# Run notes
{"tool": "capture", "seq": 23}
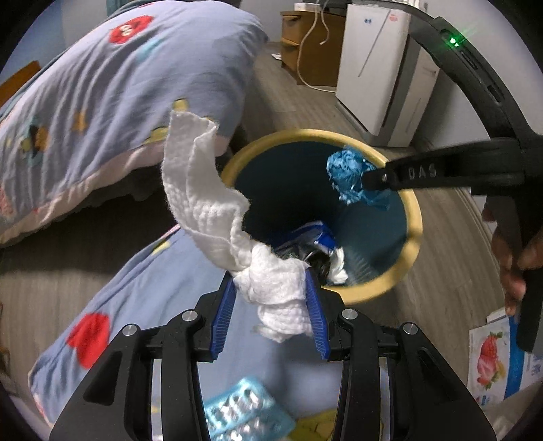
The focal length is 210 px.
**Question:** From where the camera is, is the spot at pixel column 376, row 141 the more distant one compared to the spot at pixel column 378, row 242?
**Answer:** Yes.

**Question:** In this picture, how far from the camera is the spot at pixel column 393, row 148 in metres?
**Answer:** 0.728m.

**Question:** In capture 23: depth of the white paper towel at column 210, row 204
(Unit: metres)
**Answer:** 0.096m.

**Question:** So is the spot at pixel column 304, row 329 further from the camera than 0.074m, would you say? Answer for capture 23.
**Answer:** Yes.

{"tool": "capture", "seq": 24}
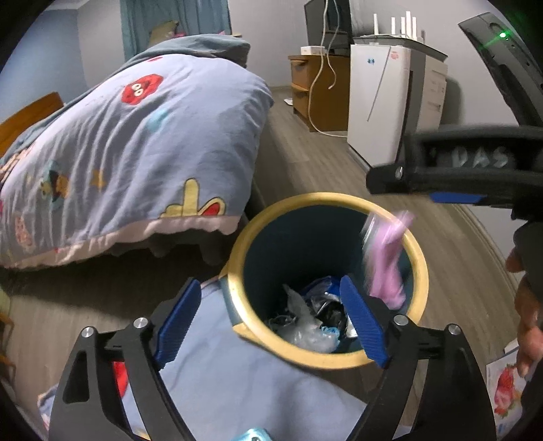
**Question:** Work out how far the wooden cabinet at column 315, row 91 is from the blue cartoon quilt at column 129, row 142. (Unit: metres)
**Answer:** 1.089m.

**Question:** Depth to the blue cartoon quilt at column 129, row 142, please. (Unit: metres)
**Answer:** 0.232m.

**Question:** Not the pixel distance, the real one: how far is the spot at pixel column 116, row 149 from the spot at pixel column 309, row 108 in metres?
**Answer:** 1.110m.

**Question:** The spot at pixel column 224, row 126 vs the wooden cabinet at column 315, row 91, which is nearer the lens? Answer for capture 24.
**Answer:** The spot at pixel column 224, row 126.

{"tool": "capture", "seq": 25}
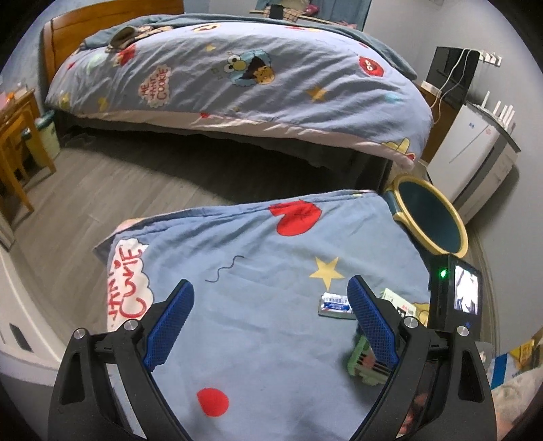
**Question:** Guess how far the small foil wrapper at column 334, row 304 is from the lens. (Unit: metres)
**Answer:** 0.253m.

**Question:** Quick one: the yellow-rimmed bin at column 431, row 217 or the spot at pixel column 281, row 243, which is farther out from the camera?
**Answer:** The yellow-rimmed bin at column 431, row 217.

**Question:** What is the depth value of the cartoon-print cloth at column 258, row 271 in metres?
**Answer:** 0.275m.

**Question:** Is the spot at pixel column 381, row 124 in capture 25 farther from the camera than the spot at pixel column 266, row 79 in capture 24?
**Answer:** No.

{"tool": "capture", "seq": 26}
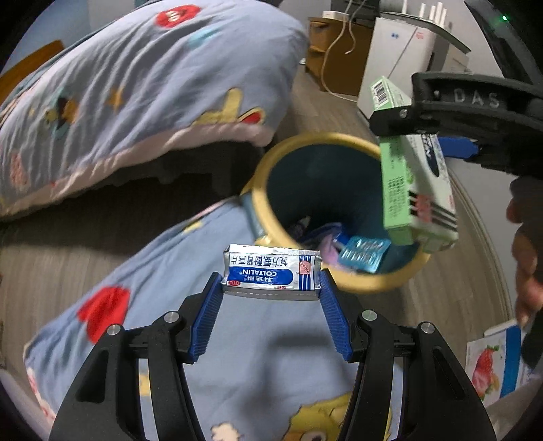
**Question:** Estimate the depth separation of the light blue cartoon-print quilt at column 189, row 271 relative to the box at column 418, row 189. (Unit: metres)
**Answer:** 0.112m.

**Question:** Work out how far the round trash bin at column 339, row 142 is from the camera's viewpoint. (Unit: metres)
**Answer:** 0.321m.

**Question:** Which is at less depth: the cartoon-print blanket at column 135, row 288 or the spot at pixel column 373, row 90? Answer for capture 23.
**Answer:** The cartoon-print blanket at column 135, row 288.

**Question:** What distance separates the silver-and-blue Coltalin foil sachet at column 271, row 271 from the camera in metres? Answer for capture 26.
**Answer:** 0.115m.

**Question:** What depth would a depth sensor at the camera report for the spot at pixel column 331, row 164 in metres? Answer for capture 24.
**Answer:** 0.911m.

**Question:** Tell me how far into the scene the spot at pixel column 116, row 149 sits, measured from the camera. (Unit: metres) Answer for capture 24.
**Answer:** 0.242m.

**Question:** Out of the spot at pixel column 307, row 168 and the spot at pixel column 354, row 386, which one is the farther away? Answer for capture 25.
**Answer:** The spot at pixel column 307, row 168.

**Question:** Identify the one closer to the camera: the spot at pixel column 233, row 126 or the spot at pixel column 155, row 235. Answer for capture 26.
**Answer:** The spot at pixel column 233, row 126.

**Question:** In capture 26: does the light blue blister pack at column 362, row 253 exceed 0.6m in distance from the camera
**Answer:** No.

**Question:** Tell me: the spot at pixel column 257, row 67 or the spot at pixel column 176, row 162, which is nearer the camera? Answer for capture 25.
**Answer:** The spot at pixel column 257, row 67.

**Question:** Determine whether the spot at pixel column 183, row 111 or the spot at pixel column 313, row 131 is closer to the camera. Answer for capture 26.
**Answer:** The spot at pixel column 183, row 111.

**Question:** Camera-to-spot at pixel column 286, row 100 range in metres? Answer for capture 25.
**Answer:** 0.460m.

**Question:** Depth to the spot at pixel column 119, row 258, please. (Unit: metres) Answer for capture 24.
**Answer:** 0.598m.

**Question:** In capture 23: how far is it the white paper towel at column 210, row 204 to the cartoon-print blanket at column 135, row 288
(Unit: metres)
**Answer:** 0.181m.

